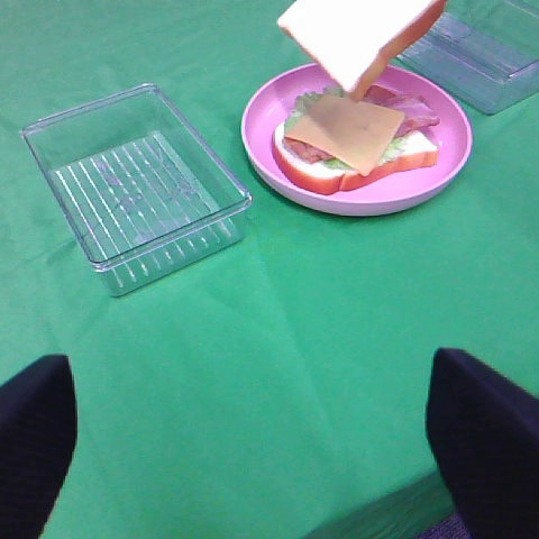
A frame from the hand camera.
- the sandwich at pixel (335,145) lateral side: Right
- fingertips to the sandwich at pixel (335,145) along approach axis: 15.6 inches
